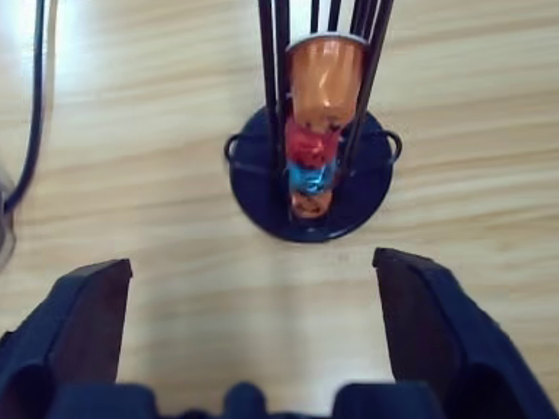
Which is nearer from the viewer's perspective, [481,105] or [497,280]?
[497,280]

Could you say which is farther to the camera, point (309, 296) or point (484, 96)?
point (484, 96)

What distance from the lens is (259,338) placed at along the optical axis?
271mm

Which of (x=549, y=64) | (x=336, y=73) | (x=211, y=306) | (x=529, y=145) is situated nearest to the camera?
(x=336, y=73)

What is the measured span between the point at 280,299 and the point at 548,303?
16.6 cm

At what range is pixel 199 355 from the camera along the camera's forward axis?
0.877ft

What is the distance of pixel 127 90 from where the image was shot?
0.341 meters

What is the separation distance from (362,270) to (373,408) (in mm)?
238

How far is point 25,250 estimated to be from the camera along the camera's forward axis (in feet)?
0.972

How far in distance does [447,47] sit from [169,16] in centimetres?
21.2

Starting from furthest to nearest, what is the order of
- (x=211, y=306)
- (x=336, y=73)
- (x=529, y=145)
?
(x=529, y=145) > (x=211, y=306) > (x=336, y=73)

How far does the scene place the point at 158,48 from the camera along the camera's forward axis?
35.3 centimetres

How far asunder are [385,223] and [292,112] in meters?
0.131

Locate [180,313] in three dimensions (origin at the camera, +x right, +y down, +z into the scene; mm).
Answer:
(-66, 69, 278)

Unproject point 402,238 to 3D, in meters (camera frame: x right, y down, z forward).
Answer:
(0.082, 0.020, 0.295)

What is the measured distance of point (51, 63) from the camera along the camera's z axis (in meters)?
0.352

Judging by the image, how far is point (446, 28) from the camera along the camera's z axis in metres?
0.352

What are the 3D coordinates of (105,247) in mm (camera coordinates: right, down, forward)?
(-123, 26, 296)

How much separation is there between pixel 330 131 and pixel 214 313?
14.5 centimetres

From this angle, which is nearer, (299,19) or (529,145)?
(529,145)

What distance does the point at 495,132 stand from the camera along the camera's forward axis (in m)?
0.321

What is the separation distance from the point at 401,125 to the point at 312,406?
0.665 feet

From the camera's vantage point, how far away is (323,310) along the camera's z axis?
27.7 centimetres
